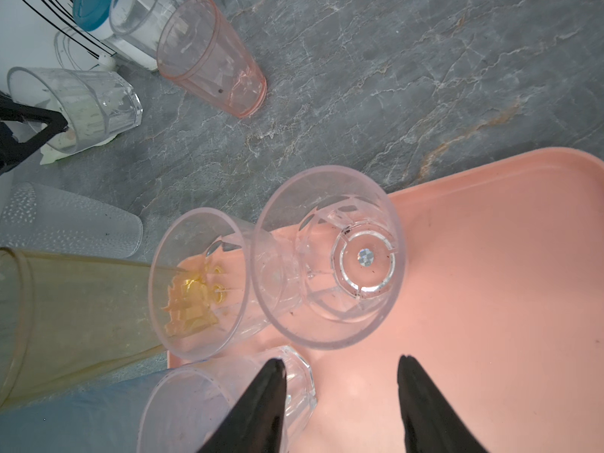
Looking through the wrist camera, do I go up or down to face the teal lid head-on? Tell me briefly.

It's up.

The teal lid, relative to the gripper: left side or right side? Tell me briefly.

Left, no doubt.

remaining gripper advance to the teal lid? Tell me briefly.

12.0 in along the approach axis.

